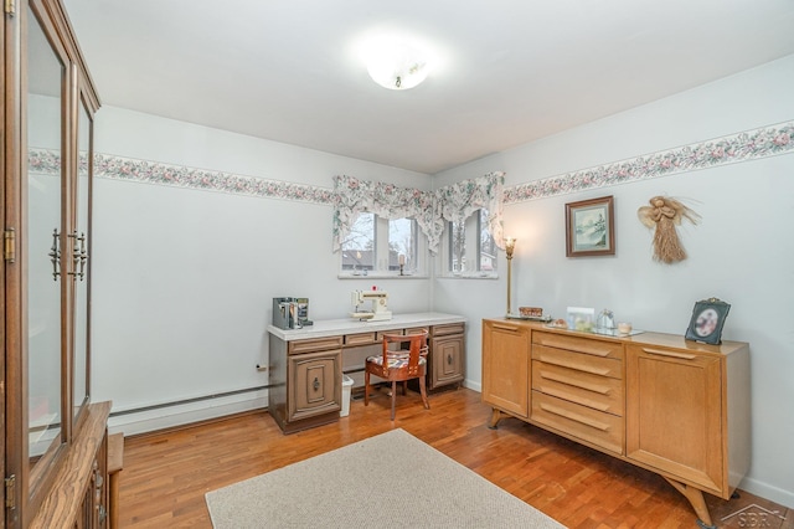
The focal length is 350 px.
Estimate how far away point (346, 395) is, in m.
3.17
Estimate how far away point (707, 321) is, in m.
2.12
